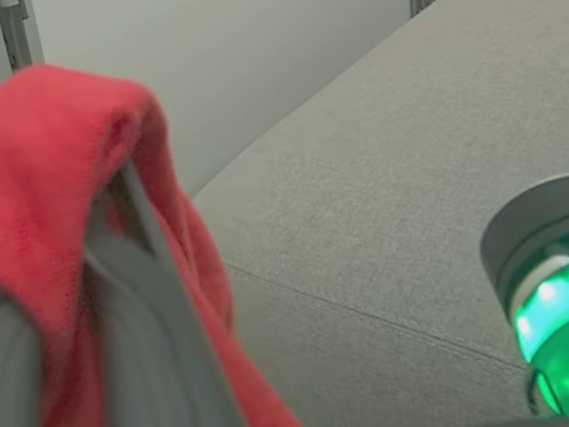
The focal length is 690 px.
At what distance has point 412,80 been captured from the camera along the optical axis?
2.298 ft

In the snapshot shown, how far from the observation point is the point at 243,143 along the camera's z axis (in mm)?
1139

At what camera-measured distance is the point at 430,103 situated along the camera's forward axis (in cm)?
65.2

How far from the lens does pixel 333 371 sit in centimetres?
48.3

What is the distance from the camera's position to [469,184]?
0.54 m

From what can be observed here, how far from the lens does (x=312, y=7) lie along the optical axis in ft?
4.08

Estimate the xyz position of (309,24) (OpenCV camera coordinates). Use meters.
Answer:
(0.050, -0.336, 1.246)

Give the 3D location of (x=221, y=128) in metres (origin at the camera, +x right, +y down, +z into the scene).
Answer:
(-0.093, -0.131, 1.076)

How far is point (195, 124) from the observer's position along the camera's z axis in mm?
1020

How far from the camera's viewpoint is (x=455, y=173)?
55.2cm

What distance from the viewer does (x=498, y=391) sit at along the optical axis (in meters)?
0.43

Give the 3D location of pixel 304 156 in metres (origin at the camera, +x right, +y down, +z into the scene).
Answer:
(0.017, -0.049, 0.613)
